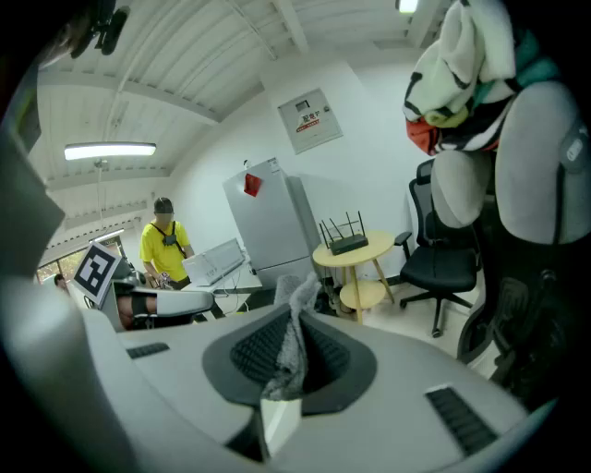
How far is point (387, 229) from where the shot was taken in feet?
3.962

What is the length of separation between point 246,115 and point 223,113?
49.9 centimetres

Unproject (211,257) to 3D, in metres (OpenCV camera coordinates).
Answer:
(-0.655, 0.175, 0.989)

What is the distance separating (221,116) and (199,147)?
61.4cm

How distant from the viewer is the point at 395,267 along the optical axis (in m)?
1.262

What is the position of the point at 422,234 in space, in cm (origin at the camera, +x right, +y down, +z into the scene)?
(110.6, -0.7, 96.0)

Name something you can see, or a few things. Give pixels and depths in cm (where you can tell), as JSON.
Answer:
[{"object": "yellow shirt", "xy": [164, 245], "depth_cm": 117.1}, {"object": "grey cloth", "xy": [295, 347]}]

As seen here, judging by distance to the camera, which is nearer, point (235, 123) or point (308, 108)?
point (308, 108)

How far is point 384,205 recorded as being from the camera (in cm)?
116.4

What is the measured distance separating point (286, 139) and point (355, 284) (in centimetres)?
147.6

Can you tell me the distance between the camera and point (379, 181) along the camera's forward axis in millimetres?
1126

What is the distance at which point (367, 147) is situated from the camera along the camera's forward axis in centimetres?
107.5

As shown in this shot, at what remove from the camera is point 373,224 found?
1237mm

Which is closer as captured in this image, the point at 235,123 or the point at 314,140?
the point at 314,140

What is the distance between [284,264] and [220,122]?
2214 millimetres

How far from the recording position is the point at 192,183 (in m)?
1.978

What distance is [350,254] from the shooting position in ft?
2.730

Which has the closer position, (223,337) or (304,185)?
(223,337)
